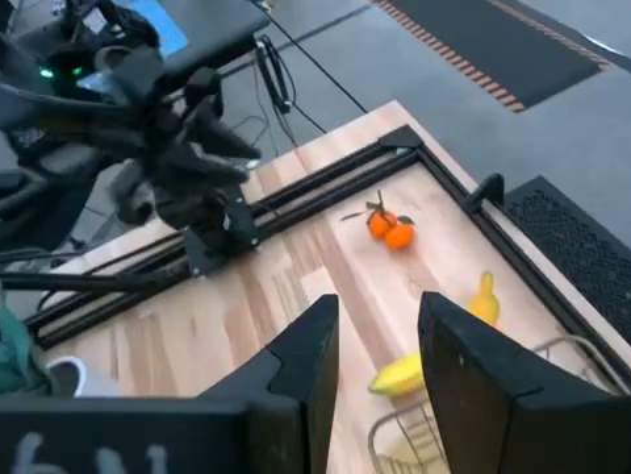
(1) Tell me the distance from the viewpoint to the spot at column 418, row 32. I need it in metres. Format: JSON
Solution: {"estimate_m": 2.589}
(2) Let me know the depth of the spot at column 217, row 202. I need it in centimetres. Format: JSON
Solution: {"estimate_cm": 65.5}
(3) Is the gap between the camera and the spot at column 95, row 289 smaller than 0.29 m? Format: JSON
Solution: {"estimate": false}
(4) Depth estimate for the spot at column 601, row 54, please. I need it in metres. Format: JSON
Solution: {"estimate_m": 2.026}
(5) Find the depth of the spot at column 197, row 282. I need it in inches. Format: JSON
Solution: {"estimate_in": 28.3}
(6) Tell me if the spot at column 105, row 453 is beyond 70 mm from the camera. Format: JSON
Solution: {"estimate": false}
